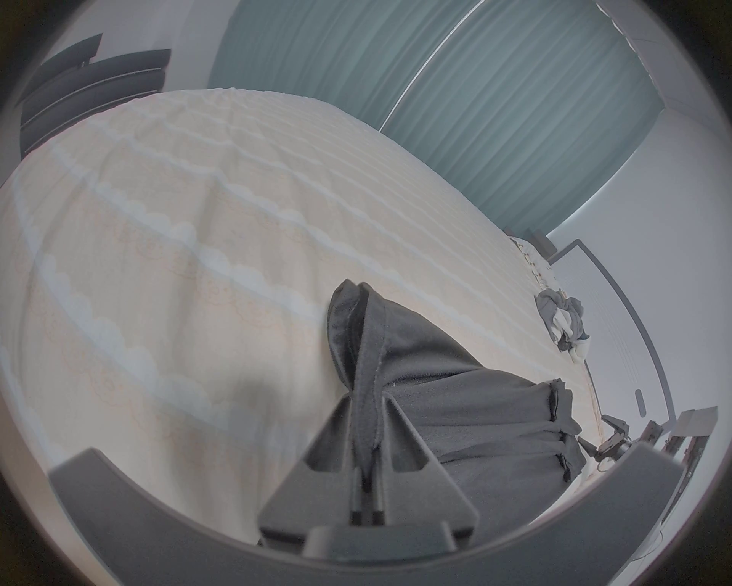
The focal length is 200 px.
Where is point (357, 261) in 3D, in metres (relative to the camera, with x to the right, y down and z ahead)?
(-0.007, -0.029, 0.182)

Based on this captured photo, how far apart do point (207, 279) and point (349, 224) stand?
150 millimetres

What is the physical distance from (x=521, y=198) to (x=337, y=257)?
1.887 m

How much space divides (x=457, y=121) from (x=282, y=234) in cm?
160.3

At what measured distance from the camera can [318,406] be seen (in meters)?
0.098

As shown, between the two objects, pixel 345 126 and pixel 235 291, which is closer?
pixel 235 291

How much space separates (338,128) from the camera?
49.3cm

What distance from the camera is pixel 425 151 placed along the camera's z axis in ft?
4.040

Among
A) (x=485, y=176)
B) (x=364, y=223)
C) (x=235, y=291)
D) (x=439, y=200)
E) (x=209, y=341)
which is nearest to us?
(x=209, y=341)

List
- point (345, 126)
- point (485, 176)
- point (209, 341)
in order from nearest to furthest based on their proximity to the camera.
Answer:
point (209, 341) < point (345, 126) < point (485, 176)

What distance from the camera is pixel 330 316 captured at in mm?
128

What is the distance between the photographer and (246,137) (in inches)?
8.19

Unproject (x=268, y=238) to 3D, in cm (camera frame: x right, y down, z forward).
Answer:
(-7.5, -4.3, 14.2)

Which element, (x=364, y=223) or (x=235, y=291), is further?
(x=364, y=223)

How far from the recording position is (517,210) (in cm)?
136.8

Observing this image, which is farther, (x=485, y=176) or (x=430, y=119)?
(x=485, y=176)

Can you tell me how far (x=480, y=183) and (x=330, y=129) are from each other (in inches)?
54.53

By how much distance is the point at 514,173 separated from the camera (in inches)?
45.58

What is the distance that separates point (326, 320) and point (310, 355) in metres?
0.027

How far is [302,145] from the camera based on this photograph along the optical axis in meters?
0.277

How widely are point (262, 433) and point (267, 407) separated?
13 millimetres

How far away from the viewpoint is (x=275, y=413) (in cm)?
8.5

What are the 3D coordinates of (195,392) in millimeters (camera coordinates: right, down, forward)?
(-80, 47, 69)
